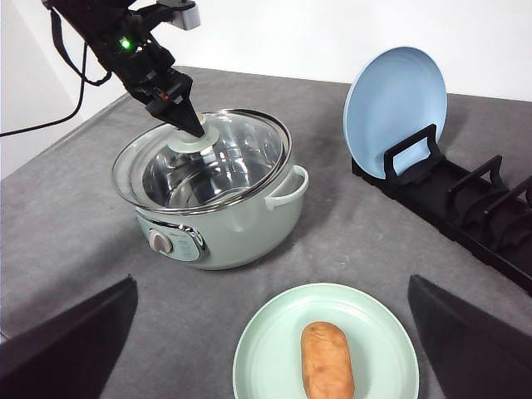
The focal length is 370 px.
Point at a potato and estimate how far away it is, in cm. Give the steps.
Pixel: (326, 362)
Opposite edges: (302, 361), (350, 359)
Apparent size = √((350 - 302)² + (361 - 359)²) = 48 px
Physical size ≈ 5.1 cm
Distance from the camera = focal length · physical size / apparent size = 370 · 5.1 / 48 = 39.3 cm
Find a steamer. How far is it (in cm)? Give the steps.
Pixel: (218, 229)
Opposite edges: (140, 225), (291, 150)
Apparent size = √((291 - 140)² + (225 - 150)²) = 169 px
Physical size ≈ 23.2 cm
Distance from the camera = focal length · physical size / apparent size = 370 · 23.2 / 169 = 50.8 cm
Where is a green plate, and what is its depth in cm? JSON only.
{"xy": [270, 350], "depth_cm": 45.2}
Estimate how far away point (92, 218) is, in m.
0.69
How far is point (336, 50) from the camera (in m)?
0.85
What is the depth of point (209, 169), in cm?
62.4
